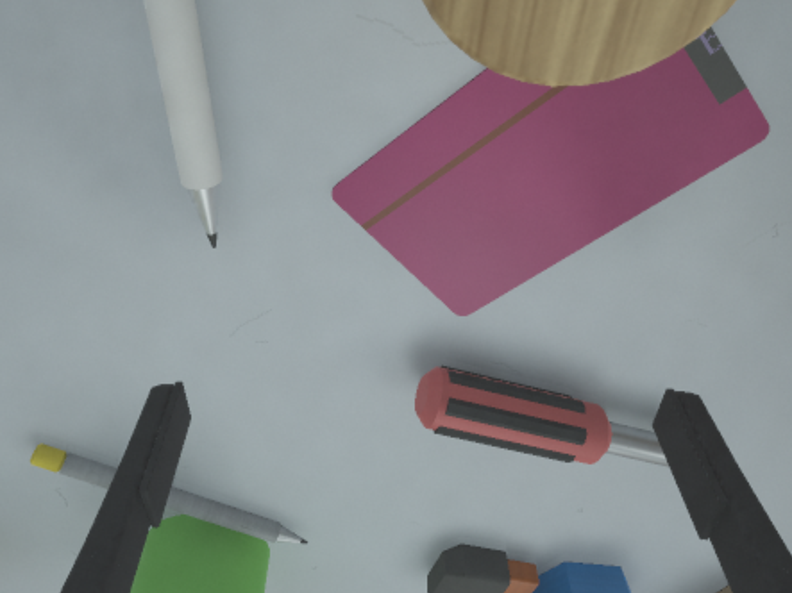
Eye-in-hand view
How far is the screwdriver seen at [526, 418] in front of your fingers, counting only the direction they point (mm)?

18mm.

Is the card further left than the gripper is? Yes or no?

No.

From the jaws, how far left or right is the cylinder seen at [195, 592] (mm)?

Left by 68mm.

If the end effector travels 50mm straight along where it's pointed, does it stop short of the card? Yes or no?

No.

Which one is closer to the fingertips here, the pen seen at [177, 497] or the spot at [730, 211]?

The spot at [730, 211].

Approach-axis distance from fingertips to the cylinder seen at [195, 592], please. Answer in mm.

6mm.

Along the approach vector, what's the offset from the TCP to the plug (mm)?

20mm.

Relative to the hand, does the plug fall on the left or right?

Right.

